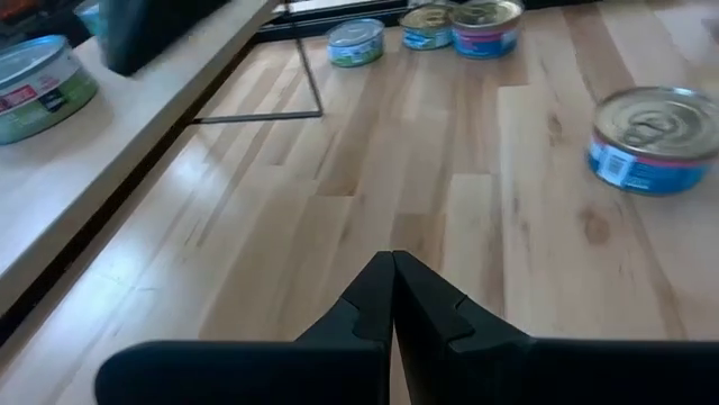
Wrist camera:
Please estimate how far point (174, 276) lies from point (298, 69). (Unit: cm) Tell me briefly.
I get 36.3 centimeters.

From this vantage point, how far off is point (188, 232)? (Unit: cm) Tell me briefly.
Estimated at 35.8 centimeters.

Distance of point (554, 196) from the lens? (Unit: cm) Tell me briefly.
I'd estimate 29.4 centimeters.

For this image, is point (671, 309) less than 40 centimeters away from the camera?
Yes

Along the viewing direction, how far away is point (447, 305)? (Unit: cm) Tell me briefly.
Roughly 7.0 centimeters from the viewpoint.

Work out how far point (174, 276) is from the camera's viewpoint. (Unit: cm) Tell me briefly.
Maybe 32.3 centimeters.

